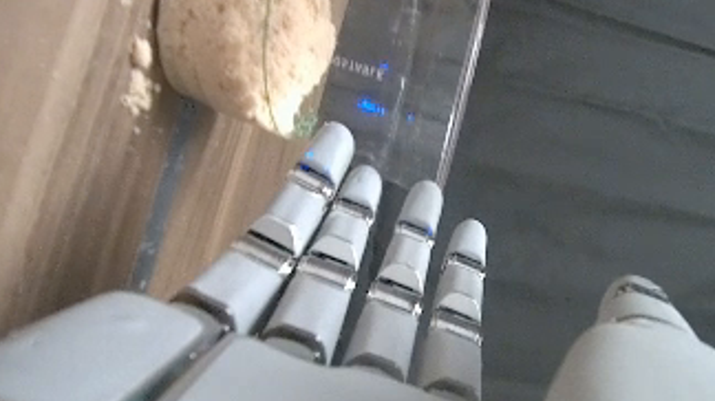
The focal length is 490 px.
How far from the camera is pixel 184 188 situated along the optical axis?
26.4cm

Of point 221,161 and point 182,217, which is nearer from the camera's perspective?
point 182,217

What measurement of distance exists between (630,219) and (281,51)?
45.5 centimetres

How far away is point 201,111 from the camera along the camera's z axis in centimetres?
26.6

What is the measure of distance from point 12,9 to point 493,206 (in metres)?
0.441

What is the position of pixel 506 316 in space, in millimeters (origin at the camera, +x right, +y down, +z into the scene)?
(162, 116, 504)

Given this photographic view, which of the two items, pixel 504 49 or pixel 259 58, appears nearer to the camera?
pixel 259 58

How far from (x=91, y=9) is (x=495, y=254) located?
422mm

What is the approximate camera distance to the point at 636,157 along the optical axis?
0.513 metres

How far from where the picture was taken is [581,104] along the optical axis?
1.717 ft

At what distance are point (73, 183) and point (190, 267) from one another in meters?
0.120

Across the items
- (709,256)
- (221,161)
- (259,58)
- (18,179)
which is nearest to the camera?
(18,179)

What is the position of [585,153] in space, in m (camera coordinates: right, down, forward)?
(0.253, -0.048, 0.517)

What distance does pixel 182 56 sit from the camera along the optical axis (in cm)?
21.0

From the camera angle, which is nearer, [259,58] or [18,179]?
[18,179]

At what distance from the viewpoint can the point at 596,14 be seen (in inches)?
21.08

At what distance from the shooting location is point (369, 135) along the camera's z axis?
0.674ft

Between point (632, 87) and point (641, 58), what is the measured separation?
0.032 m

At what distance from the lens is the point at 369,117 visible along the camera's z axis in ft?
0.664

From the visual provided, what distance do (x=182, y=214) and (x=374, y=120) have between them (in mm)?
122

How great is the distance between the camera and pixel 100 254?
0.676 feet

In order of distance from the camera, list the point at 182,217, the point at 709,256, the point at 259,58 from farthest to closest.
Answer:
the point at 709,256
the point at 182,217
the point at 259,58

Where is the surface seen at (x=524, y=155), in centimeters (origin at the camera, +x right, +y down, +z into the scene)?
(18.3, -4.5, 52.0)
